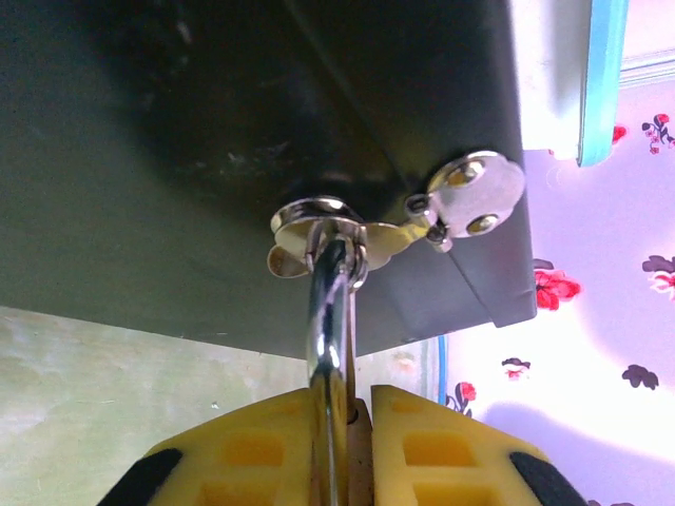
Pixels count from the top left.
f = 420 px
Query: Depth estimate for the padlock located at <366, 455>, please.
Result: I'd estimate 66 millimeters.
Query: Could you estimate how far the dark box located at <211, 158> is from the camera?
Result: It's roughly 71 millimeters from the lens.
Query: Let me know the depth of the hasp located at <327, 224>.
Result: Looks like 77 millimeters.
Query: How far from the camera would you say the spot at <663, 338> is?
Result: Its depth is about 590 millimeters.
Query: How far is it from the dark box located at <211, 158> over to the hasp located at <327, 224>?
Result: I get 23 millimeters.
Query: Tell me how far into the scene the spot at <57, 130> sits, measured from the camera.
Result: Approximately 63 millimeters.
